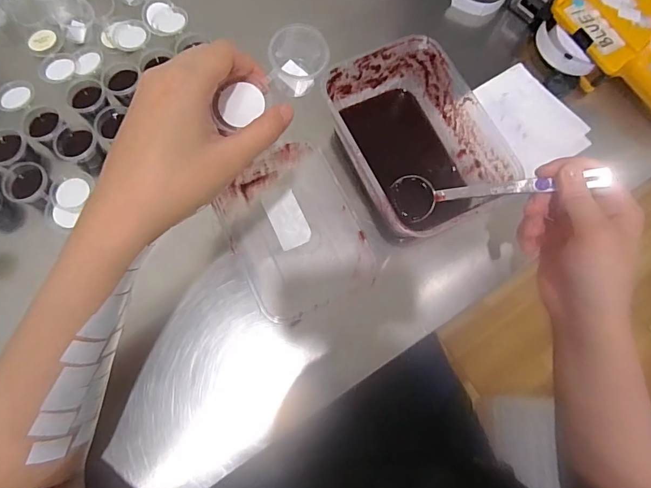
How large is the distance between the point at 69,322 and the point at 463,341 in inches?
40.21

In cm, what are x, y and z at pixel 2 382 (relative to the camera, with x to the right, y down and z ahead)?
(-19.8, 8.5, 23.7)

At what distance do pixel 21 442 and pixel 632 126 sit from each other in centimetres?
60.8

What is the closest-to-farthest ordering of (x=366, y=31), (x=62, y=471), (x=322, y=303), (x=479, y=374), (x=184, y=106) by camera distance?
(x=184, y=106) < (x=62, y=471) < (x=322, y=303) < (x=366, y=31) < (x=479, y=374)

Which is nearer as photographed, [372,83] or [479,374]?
[372,83]

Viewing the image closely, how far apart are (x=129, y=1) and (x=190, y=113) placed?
0.333 meters

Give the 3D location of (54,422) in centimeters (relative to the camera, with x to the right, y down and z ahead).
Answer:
(-16.8, 11.0, 24.3)

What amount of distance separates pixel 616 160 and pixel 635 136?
30 millimetres

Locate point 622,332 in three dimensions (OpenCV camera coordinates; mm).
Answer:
(208, 62, 305)

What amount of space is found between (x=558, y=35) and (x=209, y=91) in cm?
39.1

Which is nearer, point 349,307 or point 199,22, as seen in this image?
point 349,307

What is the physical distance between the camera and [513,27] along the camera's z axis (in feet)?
1.578

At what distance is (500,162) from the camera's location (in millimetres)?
355

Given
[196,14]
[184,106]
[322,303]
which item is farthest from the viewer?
[196,14]

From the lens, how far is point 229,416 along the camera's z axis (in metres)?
0.403

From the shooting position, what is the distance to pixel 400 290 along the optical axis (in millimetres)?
384

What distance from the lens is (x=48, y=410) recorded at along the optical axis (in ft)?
0.771

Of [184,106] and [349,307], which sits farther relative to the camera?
[349,307]

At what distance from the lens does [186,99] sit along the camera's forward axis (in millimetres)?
209

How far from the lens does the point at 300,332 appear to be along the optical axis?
36.8cm

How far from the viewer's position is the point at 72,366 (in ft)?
0.758

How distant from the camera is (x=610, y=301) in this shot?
29.6 centimetres

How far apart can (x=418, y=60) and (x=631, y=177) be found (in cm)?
28.4
